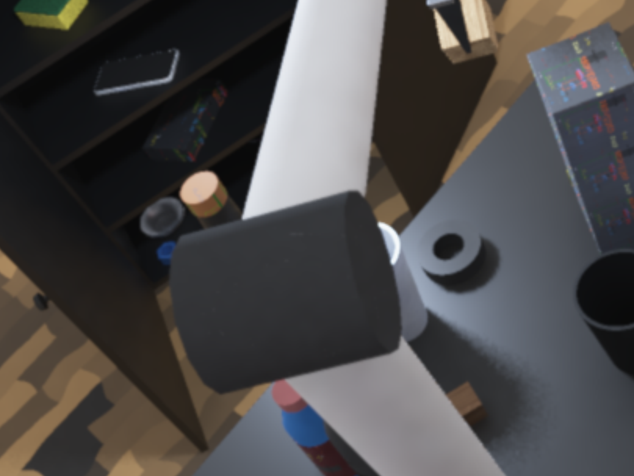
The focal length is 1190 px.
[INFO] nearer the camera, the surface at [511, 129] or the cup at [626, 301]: the cup at [626, 301]
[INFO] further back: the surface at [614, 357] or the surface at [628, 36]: the surface at [628, 36]
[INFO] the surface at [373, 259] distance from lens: 40.7 cm
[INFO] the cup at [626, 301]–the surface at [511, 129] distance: 27.7 cm
